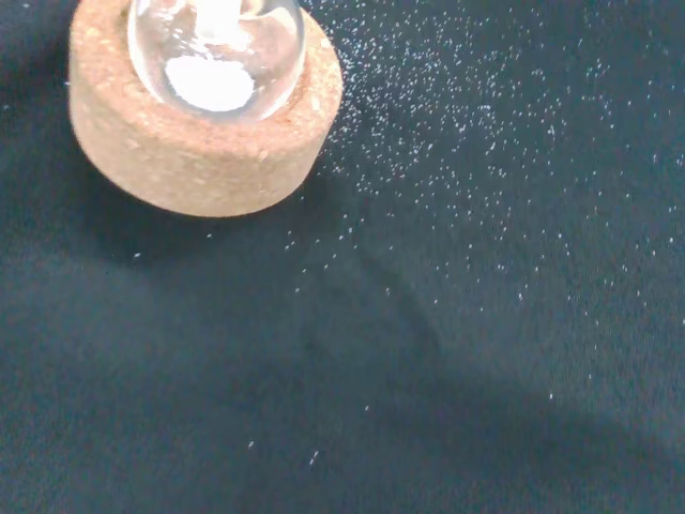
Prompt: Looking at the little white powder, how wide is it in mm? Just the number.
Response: 13

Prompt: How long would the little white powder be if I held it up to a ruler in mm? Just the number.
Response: 23

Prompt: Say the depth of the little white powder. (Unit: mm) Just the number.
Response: 180

